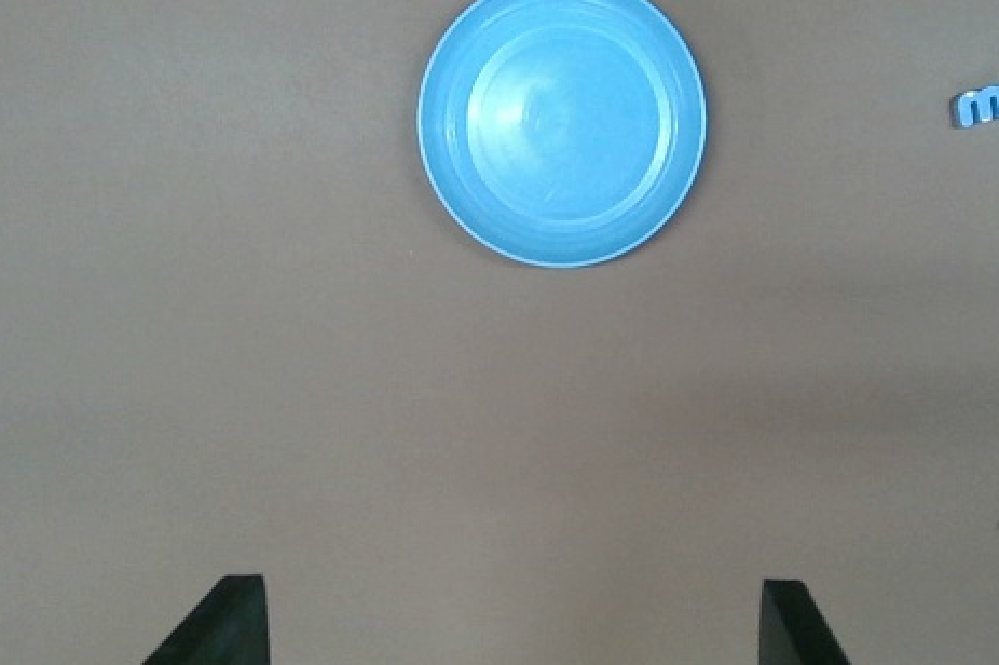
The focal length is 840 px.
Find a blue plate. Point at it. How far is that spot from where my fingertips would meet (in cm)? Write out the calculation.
Where the fingertips would meet: at (513, 628), depth: about 16.4 cm
Blue plate: at (562, 96), depth: about 59.6 cm
Ahead = object depth - fingertip depth = 59.6 - 16.4 = 43.2 cm
Right of the fingertips: about 0.8 cm
Down from the fingertips: about -21.6 cm
Distance = sqrt(ahead^2 + right^2 + down^2) = sqrt(43.2^2 + 0.8^2 + (-21.6)^2) = 48.3 cm
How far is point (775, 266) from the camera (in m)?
0.62
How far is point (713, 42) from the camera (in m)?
0.59
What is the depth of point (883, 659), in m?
0.67
